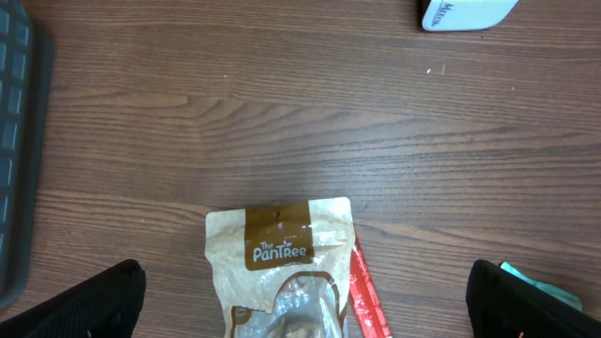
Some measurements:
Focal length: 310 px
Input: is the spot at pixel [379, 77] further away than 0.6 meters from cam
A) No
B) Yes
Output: A
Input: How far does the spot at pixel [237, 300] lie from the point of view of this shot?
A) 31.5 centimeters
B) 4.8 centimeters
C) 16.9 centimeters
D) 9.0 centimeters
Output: A
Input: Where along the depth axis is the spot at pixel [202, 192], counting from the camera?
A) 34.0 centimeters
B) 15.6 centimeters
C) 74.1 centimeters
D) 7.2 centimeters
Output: A
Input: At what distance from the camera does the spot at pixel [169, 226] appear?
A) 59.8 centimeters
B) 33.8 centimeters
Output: B
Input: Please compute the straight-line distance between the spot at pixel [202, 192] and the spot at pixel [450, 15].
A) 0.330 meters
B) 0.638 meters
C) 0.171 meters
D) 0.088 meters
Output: A
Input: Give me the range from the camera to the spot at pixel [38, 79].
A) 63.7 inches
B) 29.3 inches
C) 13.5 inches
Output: C
